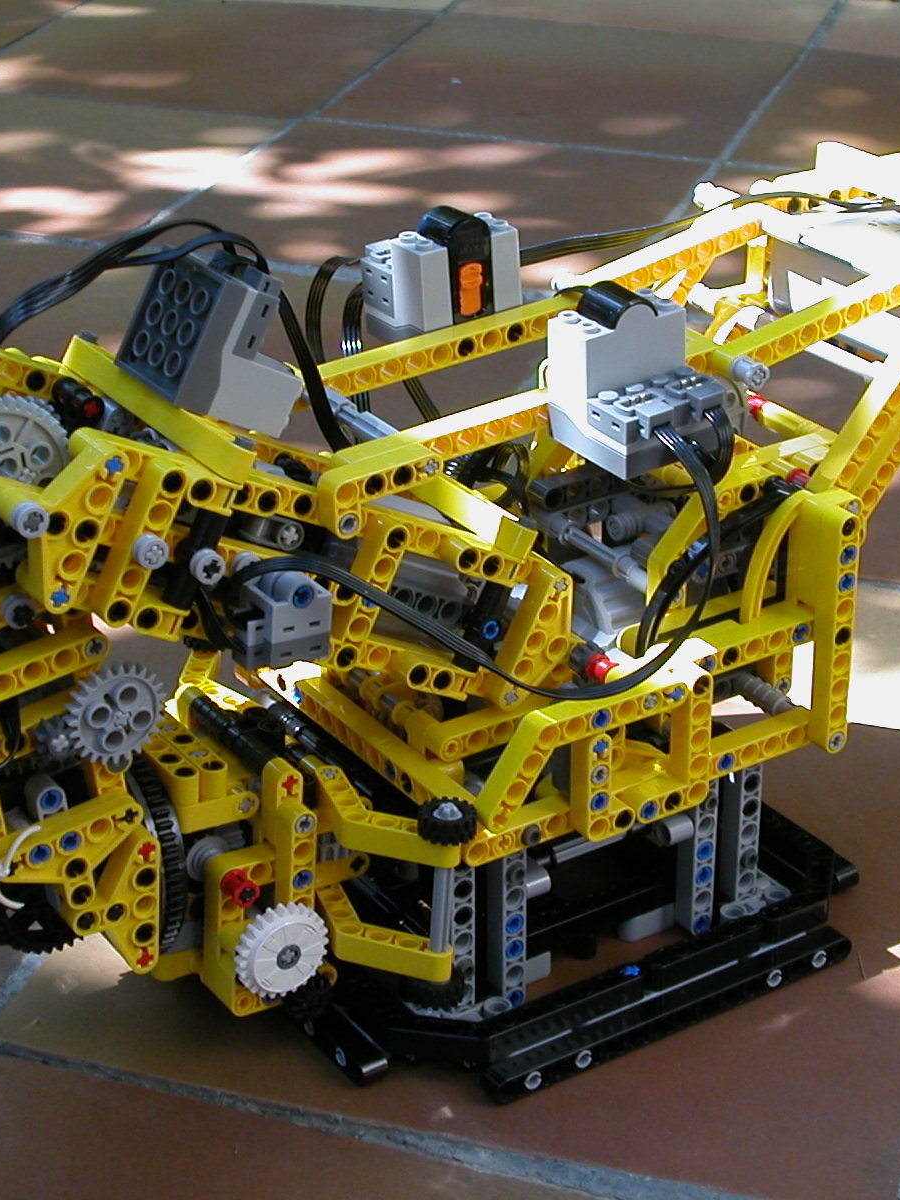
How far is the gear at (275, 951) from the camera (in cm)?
63.2
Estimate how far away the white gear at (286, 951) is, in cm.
63.2
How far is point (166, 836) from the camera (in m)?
0.642
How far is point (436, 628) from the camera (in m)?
0.589
